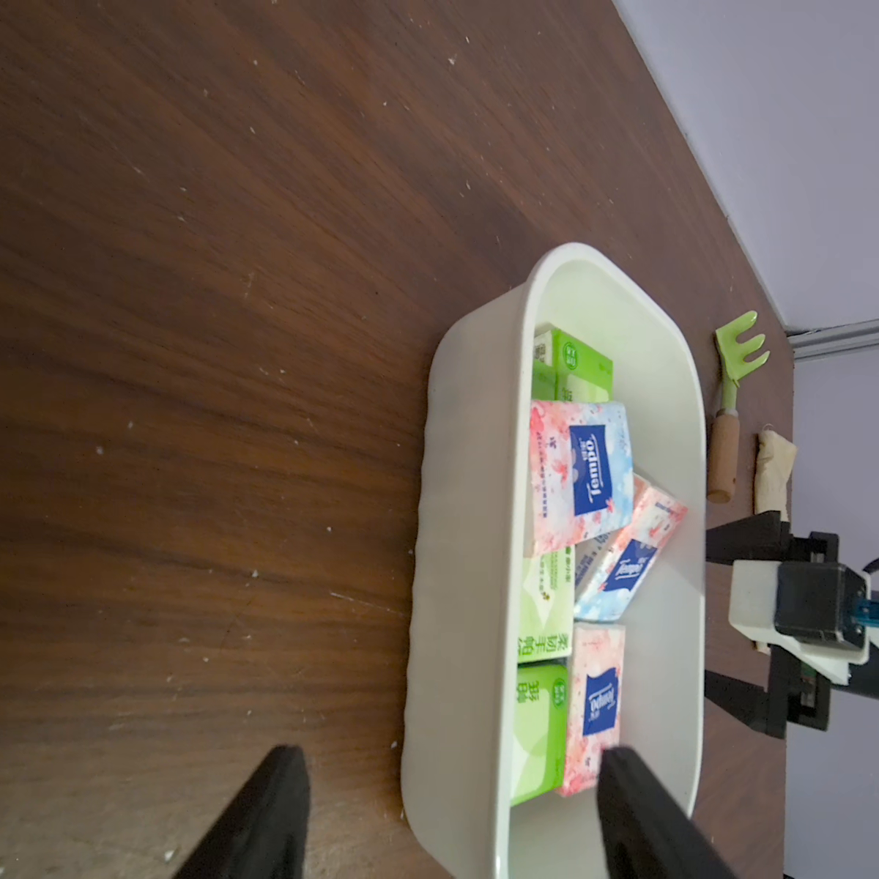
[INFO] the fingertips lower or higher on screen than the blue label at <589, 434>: lower
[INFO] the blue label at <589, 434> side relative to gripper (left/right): right
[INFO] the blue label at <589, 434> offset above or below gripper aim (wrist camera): up: 0.3 in
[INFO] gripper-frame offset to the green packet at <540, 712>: right: 1.3 in / down: 3.7 in / forward: 3.3 in
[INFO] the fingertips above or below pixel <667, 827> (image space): above
